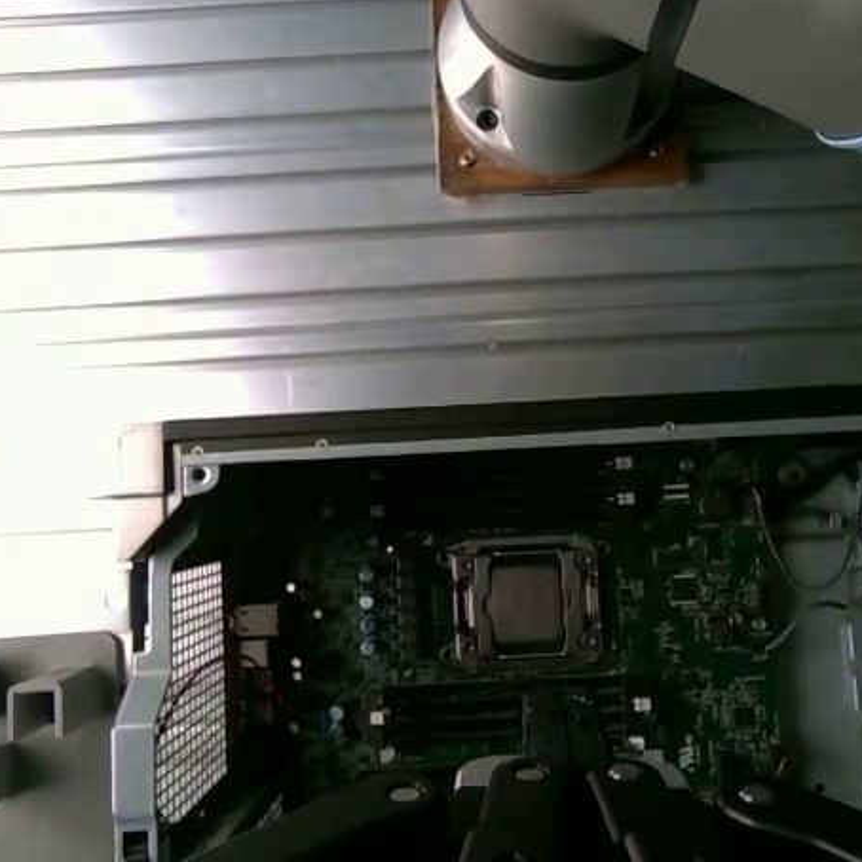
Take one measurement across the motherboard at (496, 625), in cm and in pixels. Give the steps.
True span ~ 28.5 cm
Opposite edges: (280, 634), (772, 615)
Span in pixels = sqrt((772 - 280)**2 + (634 - 615)**2) = 492 px
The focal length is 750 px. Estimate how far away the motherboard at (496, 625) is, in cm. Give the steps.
Distance = focal length * true span / span in pixels = 750 * 28.5 / 492 = 43.4 cm
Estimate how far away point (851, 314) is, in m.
0.48
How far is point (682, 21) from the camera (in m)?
0.31
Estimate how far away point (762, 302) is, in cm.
48.1
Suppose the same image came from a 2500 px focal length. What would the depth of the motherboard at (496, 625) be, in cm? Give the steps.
Distance = focal length * true span / span in pixels = 2500 * 28.5 / 492 = 144.8 cm
